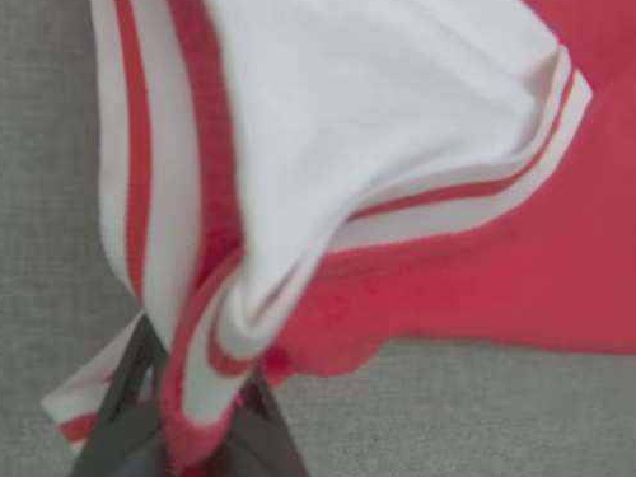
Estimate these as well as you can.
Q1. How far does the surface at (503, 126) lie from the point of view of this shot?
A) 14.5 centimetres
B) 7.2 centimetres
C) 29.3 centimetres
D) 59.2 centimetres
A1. A

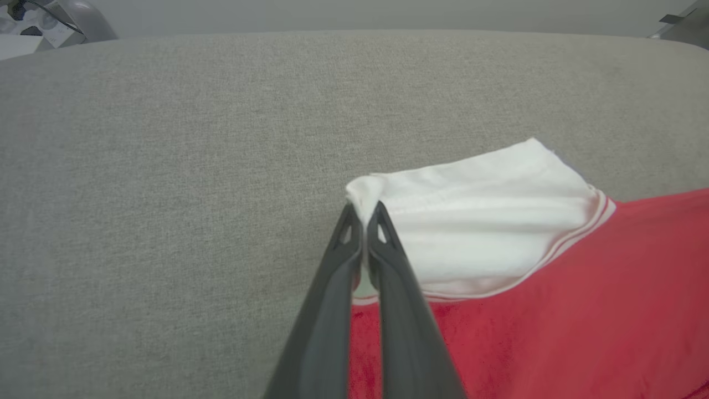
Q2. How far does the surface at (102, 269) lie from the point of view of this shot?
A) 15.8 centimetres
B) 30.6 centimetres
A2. A

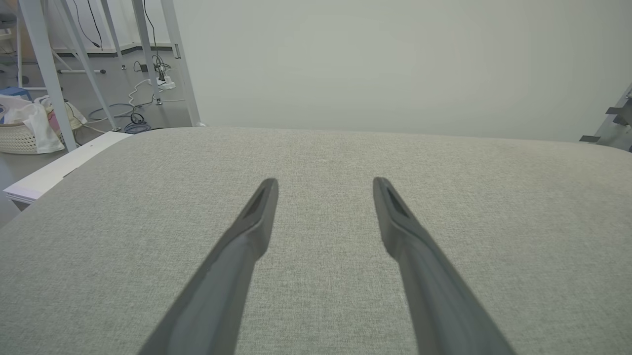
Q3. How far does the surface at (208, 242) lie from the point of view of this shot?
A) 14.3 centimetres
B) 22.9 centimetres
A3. B

